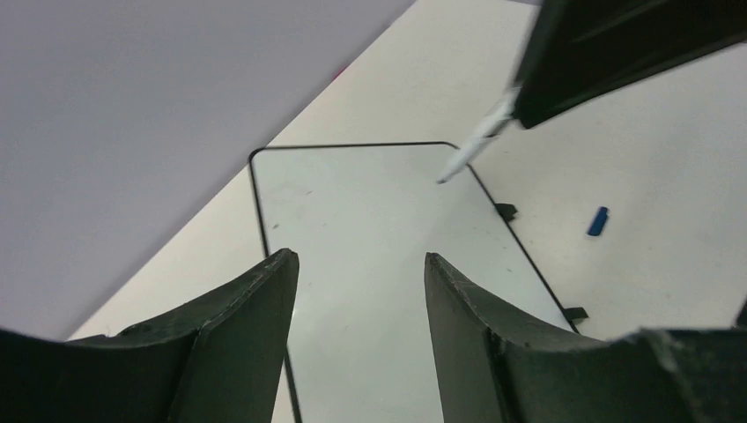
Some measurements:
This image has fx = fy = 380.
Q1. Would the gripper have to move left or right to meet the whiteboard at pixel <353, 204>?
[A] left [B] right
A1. [A] left

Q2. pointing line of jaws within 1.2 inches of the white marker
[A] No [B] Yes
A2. [A] No

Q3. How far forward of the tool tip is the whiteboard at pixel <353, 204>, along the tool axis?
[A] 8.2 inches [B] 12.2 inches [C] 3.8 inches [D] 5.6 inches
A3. [A] 8.2 inches

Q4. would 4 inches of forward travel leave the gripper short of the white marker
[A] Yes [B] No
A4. [B] No

